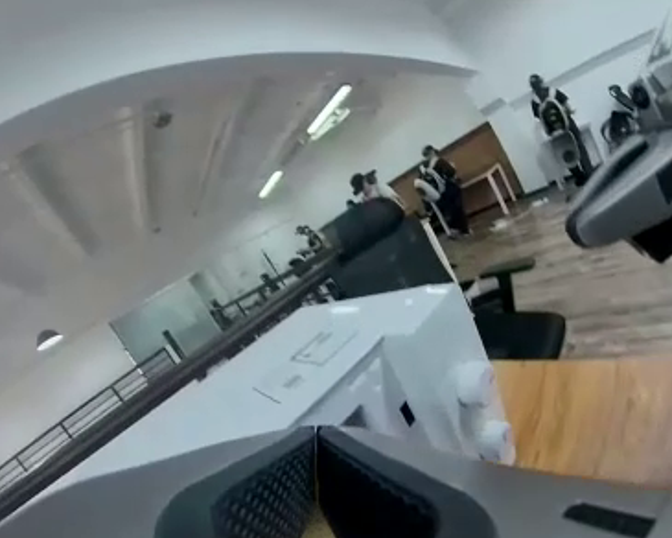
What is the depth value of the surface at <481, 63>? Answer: around 11.0 feet
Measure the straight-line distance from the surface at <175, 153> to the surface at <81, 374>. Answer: around 13.1 feet
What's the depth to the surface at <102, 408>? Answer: around 11.2 feet
